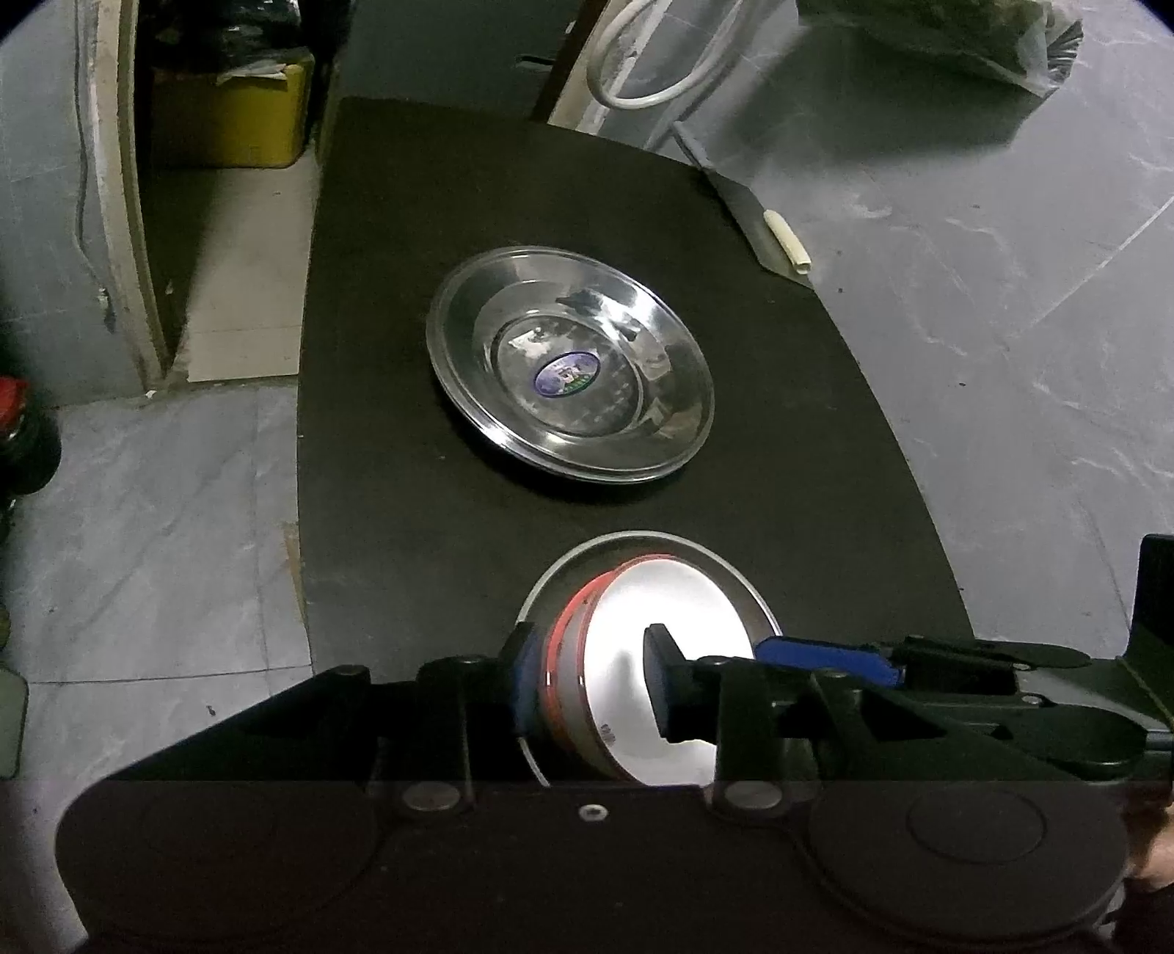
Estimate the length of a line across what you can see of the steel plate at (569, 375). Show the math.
Actual size ≈ 16.7 cm
Edge pixels: (435, 297), (707, 433)
Size in pixels = √((707 - 435)² + (433 - 297)²) = 304 px
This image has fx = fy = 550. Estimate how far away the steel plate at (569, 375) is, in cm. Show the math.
Depth = focal length × actual size / size in pixels = 550 × 16.7 / 304 = 30.2 cm
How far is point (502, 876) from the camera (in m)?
0.05
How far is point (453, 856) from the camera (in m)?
0.05
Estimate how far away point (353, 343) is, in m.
0.27
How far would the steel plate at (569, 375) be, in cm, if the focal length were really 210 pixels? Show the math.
Depth = focal length × actual size / size in pixels = 210 × 16.7 / 304 = 11.5 cm
